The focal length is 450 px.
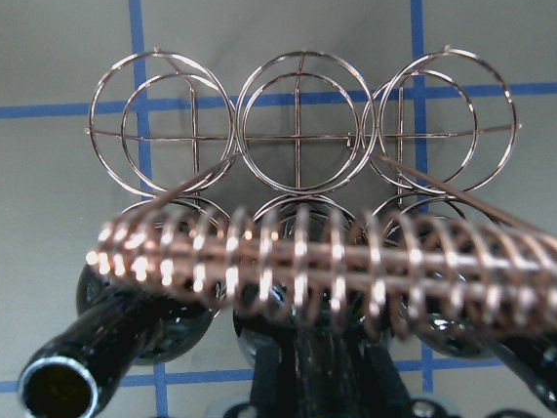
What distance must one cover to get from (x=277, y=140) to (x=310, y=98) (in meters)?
0.045

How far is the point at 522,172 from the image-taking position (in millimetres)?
384

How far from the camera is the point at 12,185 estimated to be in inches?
15.35

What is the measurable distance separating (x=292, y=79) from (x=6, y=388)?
1.209 feet

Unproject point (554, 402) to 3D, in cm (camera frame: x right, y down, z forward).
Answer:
(9.0, 6.3, 14.4)

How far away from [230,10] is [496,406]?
0.419 metres

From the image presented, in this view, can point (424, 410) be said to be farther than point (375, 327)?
No

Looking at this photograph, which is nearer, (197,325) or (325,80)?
(197,325)

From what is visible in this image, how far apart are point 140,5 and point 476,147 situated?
0.308m

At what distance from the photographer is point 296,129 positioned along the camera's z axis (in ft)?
1.255

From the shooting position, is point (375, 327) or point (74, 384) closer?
point (74, 384)

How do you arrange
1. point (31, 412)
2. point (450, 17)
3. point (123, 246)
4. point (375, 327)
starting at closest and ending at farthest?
1. point (123, 246)
2. point (31, 412)
3. point (375, 327)
4. point (450, 17)

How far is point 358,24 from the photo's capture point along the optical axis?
375 millimetres

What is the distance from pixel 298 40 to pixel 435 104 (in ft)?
0.420

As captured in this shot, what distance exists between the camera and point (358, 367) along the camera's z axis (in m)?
0.140

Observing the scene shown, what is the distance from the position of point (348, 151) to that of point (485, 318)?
0.838 feet

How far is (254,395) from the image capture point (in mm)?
126

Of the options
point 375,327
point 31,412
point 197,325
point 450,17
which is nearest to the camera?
point 31,412

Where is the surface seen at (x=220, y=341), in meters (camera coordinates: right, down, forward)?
(-0.051, 0.116, 0.400)

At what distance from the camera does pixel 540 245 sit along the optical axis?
113 millimetres

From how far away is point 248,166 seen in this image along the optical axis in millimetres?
385

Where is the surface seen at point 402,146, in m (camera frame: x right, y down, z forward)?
(0.107, -0.054, 0.384)

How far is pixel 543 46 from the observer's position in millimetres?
375
